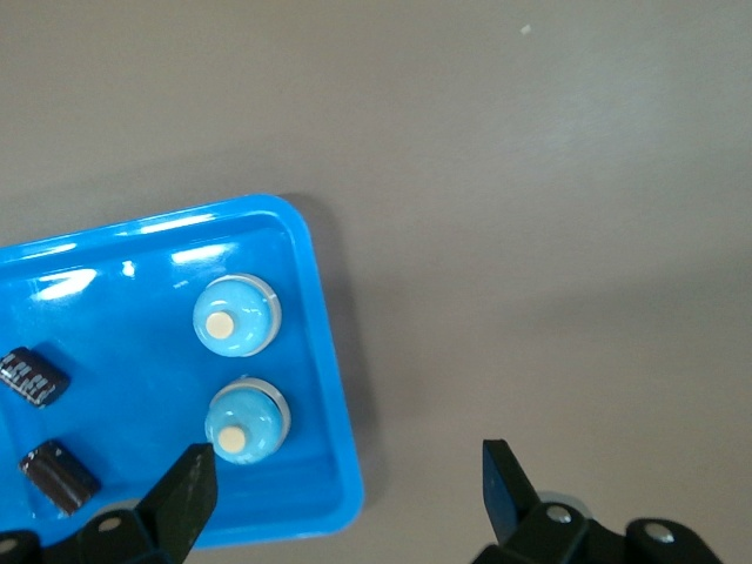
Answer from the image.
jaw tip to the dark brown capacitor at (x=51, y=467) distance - 33 cm.
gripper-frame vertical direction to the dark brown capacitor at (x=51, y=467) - Down.
